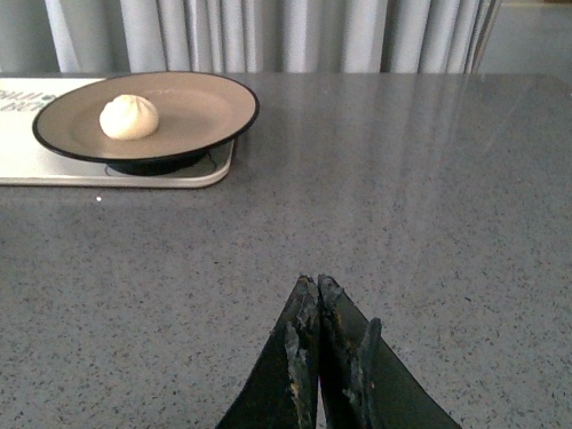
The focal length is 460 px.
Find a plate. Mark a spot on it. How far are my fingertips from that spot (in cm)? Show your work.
Where the fingertips would meet: at (303, 287), depth ≈ 10.0 cm
Plate: at (201, 111), depth ≈ 51.9 cm
Ahead = object depth - fingertip depth = 51.9 - 10.0 = 41.9 cm
Right of the fingertips ≈ -8.3 cm
Down from the fingertips ≈ -10.6 cm
Total distance = √(ahead² + right² + down²) = √(41.9² + (-8.3)² + (-10.6)²) = 44.0 cm
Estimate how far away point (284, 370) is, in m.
0.070
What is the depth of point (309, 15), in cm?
67.8
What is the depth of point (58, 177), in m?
0.428
